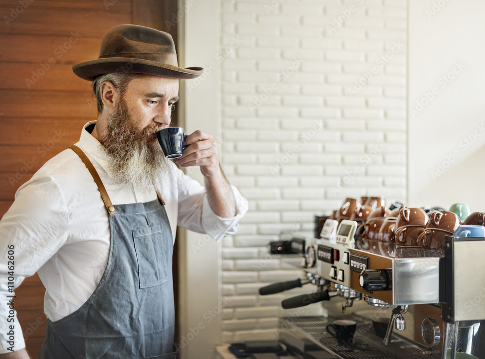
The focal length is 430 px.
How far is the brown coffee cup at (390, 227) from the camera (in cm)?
168.4
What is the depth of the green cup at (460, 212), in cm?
173.1
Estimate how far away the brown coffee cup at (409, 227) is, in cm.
154.8
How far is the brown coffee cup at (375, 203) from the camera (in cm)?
210.2
